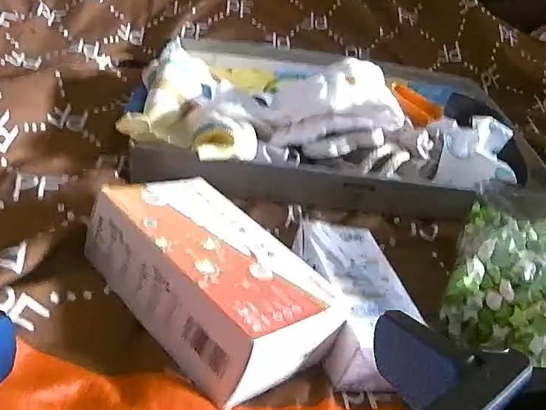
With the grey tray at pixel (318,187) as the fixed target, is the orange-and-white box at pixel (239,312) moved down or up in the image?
up
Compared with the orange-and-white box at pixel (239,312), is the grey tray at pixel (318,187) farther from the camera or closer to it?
farther
